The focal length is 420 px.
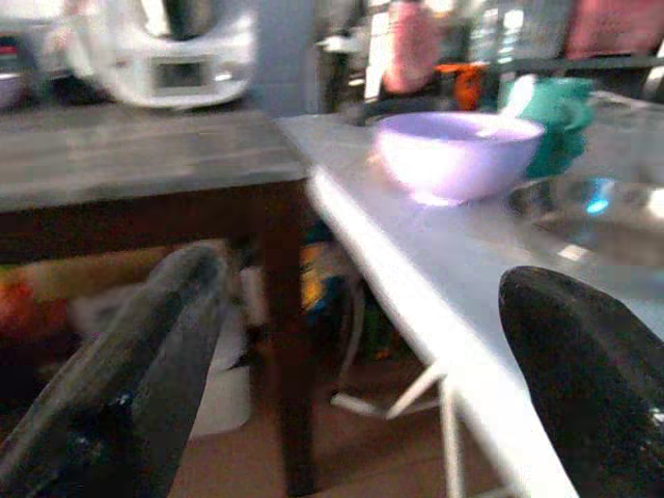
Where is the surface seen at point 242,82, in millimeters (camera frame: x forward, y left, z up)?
(788, 178, 308)

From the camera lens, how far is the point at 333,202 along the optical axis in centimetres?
44.4

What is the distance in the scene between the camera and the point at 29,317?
0.970 m

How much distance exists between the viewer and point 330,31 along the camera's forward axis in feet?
2.996

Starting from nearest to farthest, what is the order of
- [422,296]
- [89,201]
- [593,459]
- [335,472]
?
[593,459] → [422,296] → [89,201] → [335,472]

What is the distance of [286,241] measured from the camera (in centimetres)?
55.1

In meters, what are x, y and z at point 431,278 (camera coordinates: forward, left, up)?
(0.268, -0.060, -0.020)

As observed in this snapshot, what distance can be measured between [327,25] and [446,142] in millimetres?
725

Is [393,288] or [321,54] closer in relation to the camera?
[393,288]

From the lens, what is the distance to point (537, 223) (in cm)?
31.3

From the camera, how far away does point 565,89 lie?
38.3cm

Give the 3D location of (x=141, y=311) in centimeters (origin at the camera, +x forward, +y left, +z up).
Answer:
(6.8, 3.2, -1.1)

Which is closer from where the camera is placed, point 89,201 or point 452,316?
point 452,316

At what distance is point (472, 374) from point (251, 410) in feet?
2.988

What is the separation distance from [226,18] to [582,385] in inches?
35.93

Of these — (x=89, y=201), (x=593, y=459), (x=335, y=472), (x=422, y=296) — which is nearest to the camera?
(x=593, y=459)

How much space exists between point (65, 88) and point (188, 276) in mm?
1009

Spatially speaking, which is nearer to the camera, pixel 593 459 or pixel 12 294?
pixel 593 459

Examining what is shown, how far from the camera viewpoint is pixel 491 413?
0.676ft

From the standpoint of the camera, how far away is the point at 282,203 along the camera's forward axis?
1.714 ft

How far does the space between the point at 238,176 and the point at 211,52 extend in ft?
1.434

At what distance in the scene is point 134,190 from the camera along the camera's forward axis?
0.451 m

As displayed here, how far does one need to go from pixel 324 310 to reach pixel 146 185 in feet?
1.799
